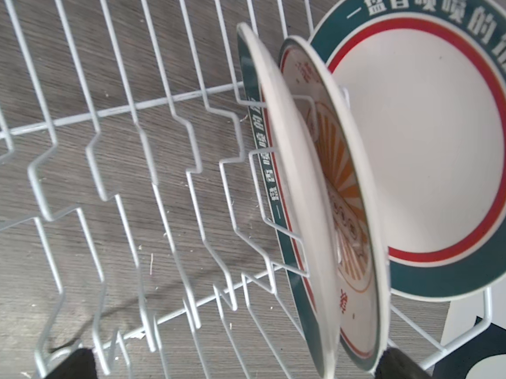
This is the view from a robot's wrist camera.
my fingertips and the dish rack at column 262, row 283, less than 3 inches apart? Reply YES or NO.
NO
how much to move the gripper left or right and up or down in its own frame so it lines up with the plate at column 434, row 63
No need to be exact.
4 inches to the right, 3 inches up
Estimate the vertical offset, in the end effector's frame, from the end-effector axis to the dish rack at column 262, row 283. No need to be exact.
4 inches down
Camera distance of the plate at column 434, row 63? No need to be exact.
5 inches
